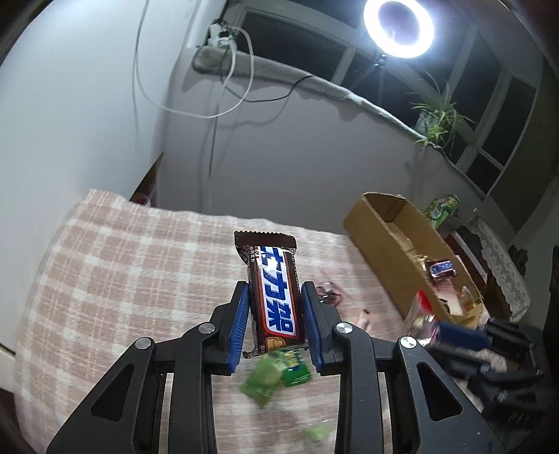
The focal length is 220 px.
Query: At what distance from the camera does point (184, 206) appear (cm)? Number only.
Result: 68.4
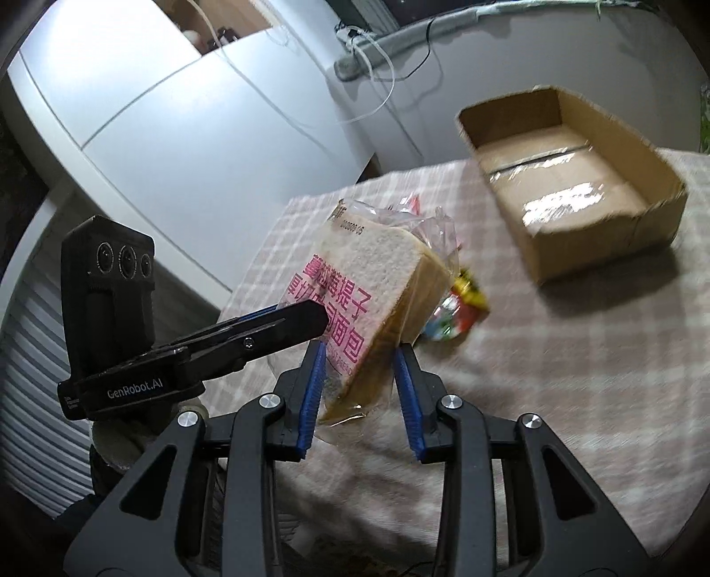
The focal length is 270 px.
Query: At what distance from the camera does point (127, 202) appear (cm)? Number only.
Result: 29.2
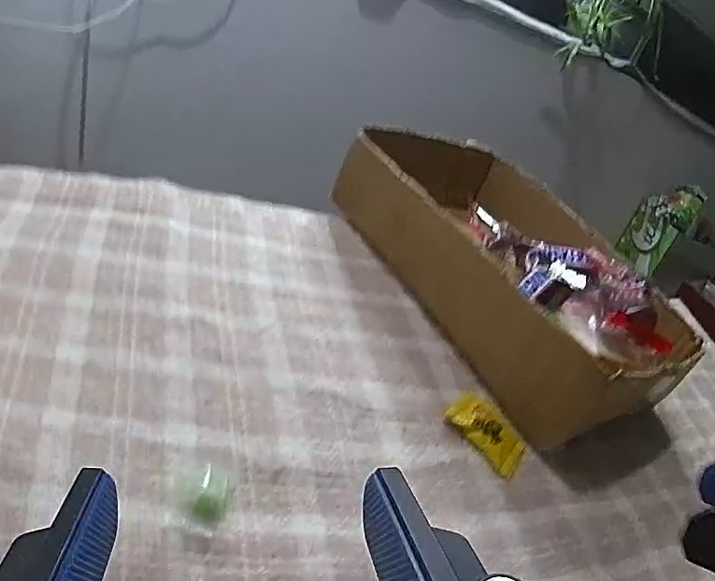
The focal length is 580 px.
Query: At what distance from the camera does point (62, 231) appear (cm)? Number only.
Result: 27.9
